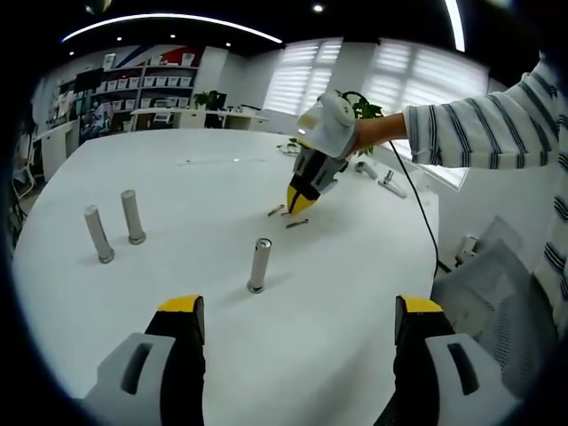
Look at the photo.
Quick one: how much further out is the spot at pixel (263, 212) than the spot at pixel (197, 298) in centimeters?
22.8 cm
Relative to the camera, is the spot at pixel (323, 325) nearer than the spot at pixel (253, 338)? Yes or no?
no
So how far away from us is the spot at pixel (341, 134) in this picture in centimeters?
20.3 cm
Report the depth value at the spot at pixel (249, 233). (Unit: centimeters)
26.0 cm
Less than 20 cm between the lens and the spot at pixel (158, 176)? Yes or no?
no
Judging from the image, how far is the spot at pixel (249, 233) from the spot at pixel (158, 176) in centimeters?
26.4 cm
